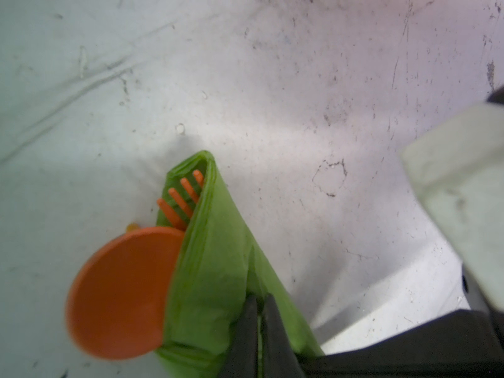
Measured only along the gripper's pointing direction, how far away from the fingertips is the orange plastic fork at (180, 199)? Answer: 13 mm
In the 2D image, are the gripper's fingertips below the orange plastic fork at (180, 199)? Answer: Yes
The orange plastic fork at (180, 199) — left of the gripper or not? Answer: Yes
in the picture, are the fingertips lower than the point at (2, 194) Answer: Yes
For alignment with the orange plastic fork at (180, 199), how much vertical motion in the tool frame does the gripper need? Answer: Up: 45 mm
